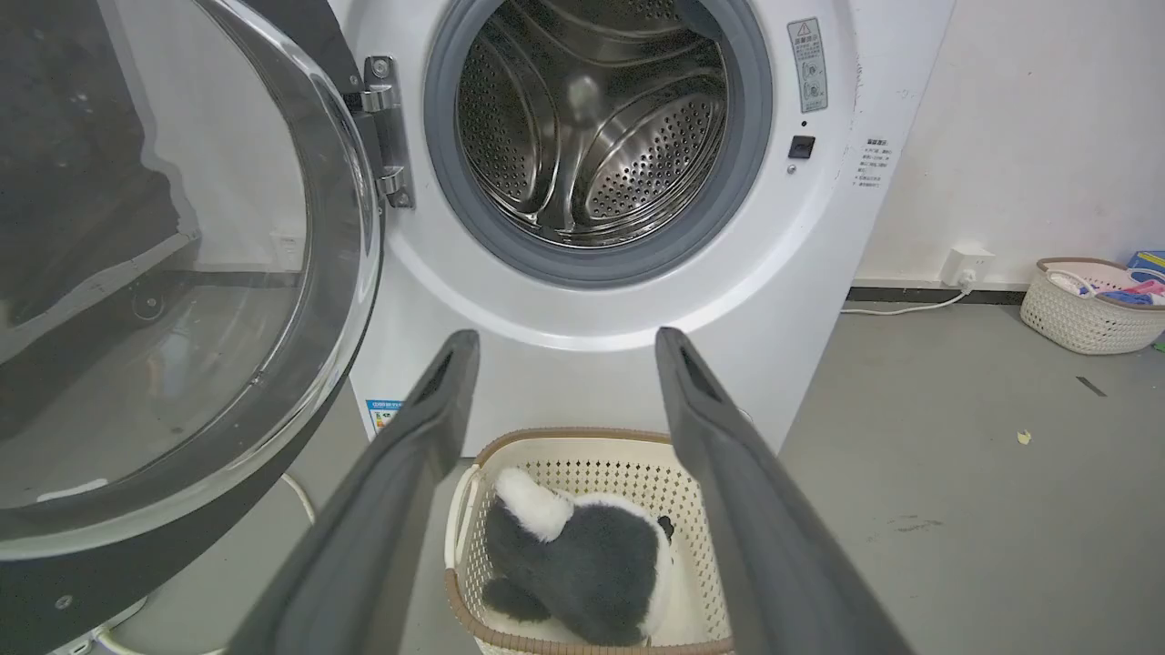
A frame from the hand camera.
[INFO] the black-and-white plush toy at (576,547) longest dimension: 21cm
